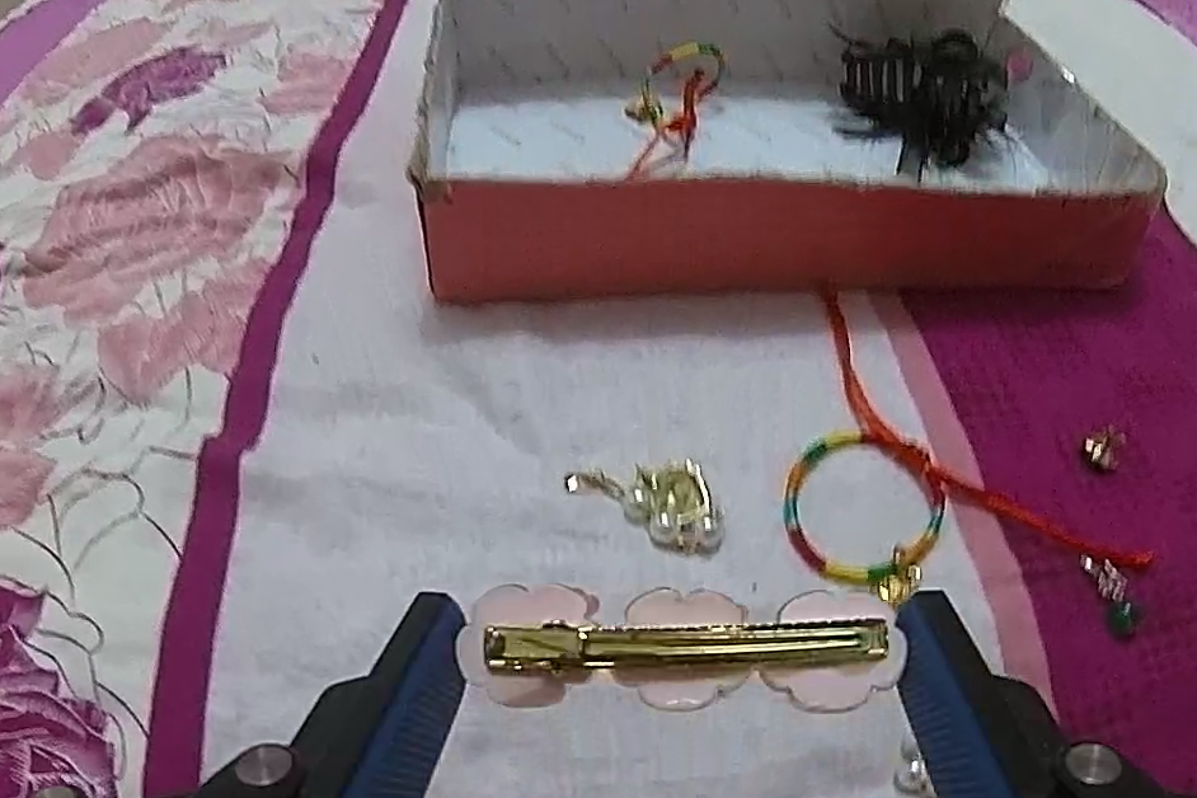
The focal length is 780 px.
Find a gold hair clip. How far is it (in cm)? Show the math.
Location: (686, 643)
Endpoints: (483, 650), (888, 641)
Apparent size = √((888 − 483)² + (650 − 641)²) = 405 px
Physical size ≈ 6.0 cm
Distance from the camera = focal length × physical size ÷ apparent size = 780 × 6.0 ÷ 405 = 11.6 cm
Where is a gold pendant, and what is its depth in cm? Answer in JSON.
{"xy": [674, 503], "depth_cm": 19.7}
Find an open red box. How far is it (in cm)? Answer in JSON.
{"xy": [788, 230], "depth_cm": 23.0}
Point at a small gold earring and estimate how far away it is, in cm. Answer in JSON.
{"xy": [1102, 449], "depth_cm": 21.8}
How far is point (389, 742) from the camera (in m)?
0.08
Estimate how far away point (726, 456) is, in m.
0.21
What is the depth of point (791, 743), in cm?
16.2
